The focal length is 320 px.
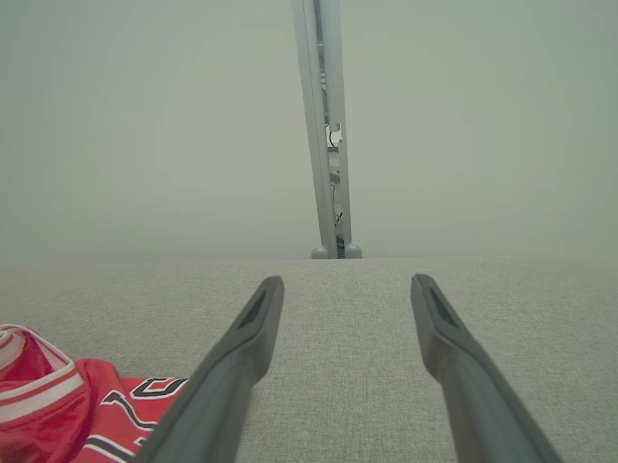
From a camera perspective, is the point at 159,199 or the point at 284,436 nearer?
the point at 284,436

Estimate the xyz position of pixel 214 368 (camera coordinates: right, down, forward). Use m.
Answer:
(-0.021, 0.031, 0.071)

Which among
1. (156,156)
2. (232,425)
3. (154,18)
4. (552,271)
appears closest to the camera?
(232,425)

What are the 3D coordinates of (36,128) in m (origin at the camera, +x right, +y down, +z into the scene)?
(-0.550, -0.208, 0.705)

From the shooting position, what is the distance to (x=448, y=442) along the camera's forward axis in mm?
178

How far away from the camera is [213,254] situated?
0.775 meters

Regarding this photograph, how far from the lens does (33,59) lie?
0.647 m

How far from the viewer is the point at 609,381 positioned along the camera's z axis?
8.03 inches

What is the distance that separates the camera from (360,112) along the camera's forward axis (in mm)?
609

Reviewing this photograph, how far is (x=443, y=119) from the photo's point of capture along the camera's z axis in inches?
22.87

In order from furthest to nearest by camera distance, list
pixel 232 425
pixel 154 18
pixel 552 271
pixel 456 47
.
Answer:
pixel 154 18 → pixel 456 47 → pixel 552 271 → pixel 232 425

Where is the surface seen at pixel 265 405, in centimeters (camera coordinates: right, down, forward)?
(-3.1, 12.5, 22.3)

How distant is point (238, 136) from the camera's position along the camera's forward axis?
2.158 ft

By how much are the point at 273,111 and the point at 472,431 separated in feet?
2.094

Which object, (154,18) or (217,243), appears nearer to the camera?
(154,18)

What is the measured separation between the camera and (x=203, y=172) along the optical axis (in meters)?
0.696

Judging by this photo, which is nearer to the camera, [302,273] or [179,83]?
[302,273]

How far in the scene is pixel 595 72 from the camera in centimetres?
49.8

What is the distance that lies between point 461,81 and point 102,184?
0.752 meters

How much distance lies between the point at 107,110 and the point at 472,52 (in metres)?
0.682

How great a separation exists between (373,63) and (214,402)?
61.9 cm

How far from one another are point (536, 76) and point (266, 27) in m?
0.470

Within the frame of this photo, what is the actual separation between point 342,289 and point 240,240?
0.447 m
